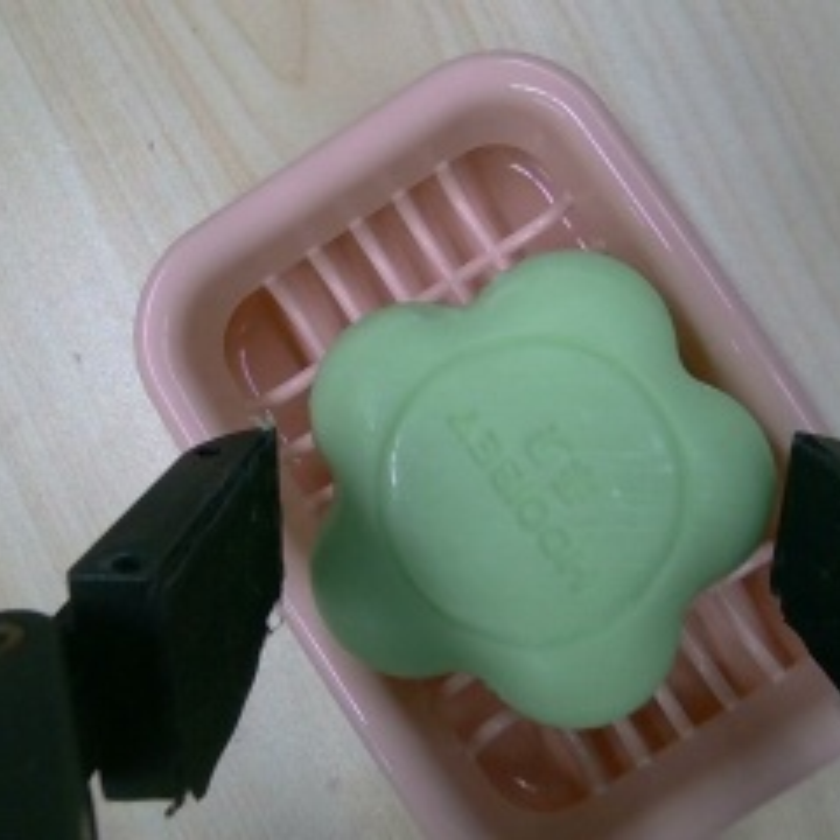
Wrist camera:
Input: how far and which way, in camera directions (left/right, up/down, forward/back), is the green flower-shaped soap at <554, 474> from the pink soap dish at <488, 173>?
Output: 0.7 cm right, 4.7 cm down, 2.8 cm back
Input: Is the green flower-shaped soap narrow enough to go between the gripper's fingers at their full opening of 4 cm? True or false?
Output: false
